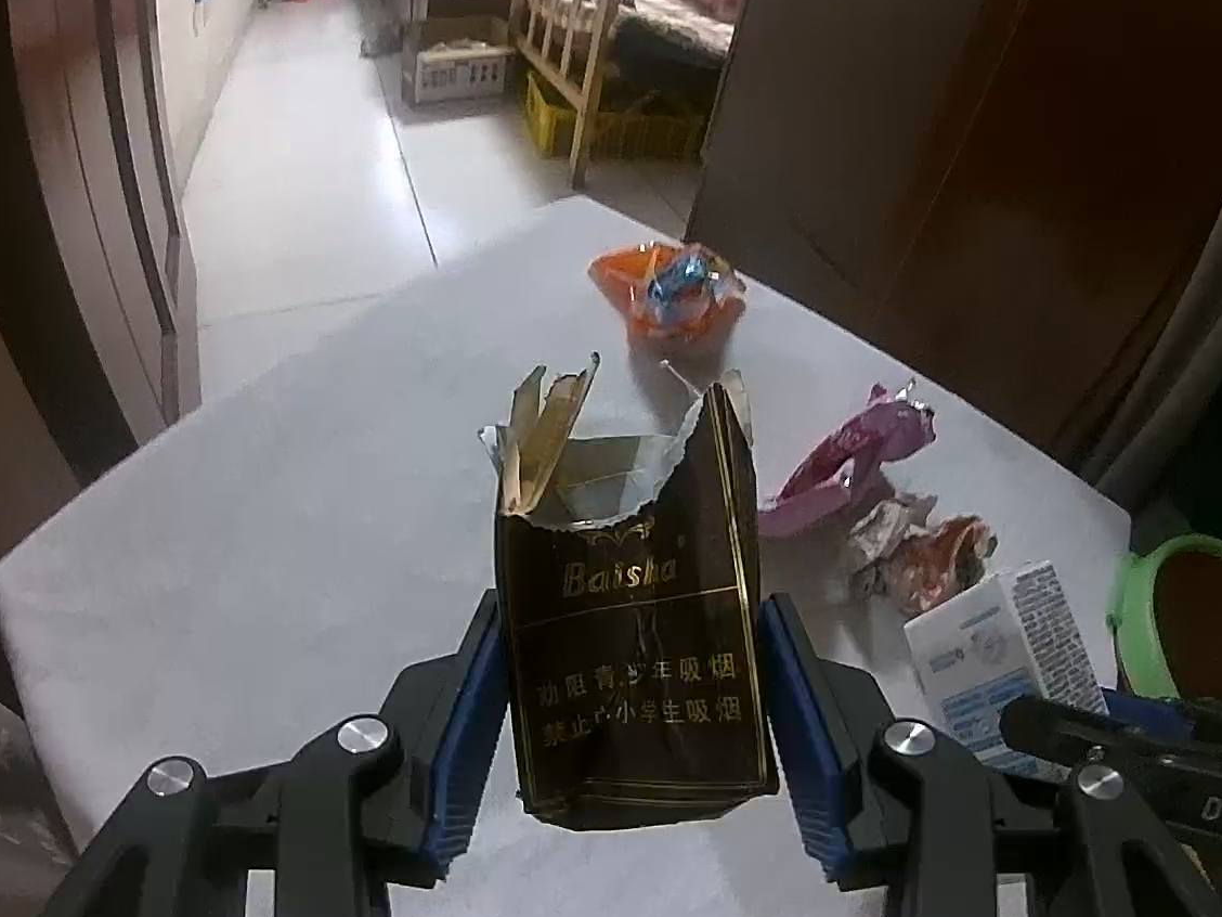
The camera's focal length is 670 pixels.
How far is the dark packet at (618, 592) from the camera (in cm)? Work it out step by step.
Real size ≈ 4.4 cm
Edges: (501, 601), (757, 582)
Apparent size = √((757 - 501)² + (601 - 582)²) = 257 px
Distance from the camera = focal length · real size / apparent size = 670 · 4.4 / 257 = 11.5 cm
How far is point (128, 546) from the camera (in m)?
0.27
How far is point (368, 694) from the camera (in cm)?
25.5
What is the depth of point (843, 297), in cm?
90.6
